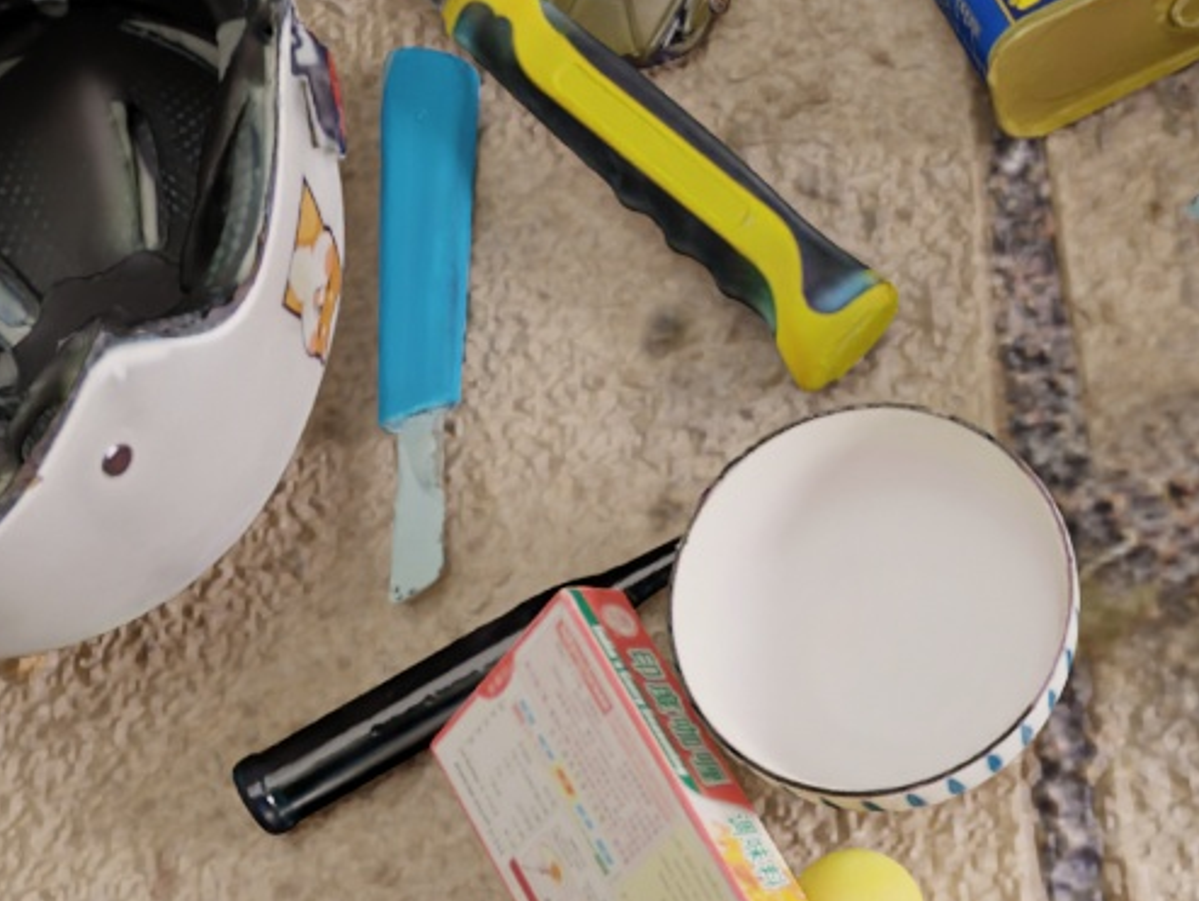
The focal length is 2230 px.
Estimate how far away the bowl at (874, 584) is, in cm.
64.7
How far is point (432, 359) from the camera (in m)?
0.726
